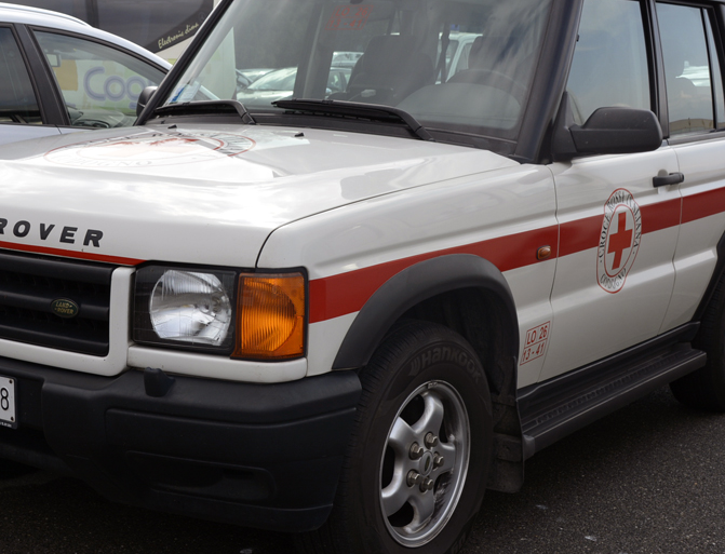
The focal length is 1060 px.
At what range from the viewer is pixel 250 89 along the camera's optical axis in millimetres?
4213

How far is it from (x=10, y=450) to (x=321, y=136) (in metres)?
1.49

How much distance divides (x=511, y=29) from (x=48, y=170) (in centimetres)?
177

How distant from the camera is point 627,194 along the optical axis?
4.16m

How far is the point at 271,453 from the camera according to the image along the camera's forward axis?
2720mm

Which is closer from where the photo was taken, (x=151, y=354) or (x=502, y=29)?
(x=151, y=354)

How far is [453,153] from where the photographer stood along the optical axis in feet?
11.6

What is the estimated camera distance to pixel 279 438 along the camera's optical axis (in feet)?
8.92

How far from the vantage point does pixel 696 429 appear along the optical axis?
17.1 feet

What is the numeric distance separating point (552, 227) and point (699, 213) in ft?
4.24

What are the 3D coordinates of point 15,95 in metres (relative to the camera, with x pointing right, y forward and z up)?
(-1.76, 5.28, 0.92)

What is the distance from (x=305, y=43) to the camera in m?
4.21

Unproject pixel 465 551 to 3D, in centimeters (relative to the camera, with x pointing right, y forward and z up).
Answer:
(35, 372, -95)

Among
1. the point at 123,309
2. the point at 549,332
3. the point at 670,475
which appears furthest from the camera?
the point at 670,475

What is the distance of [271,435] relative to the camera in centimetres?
271

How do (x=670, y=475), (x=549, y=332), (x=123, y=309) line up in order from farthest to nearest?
(x=670, y=475)
(x=549, y=332)
(x=123, y=309)

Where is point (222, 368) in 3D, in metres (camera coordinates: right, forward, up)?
(-0.37, 2.75, -0.24)

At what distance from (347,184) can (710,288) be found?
260cm

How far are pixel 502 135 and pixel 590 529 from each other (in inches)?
58.1

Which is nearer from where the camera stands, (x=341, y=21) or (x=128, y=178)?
(x=128, y=178)

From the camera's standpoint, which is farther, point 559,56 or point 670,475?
point 670,475

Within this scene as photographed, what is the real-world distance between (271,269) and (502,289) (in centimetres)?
100

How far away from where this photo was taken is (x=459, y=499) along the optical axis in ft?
11.4
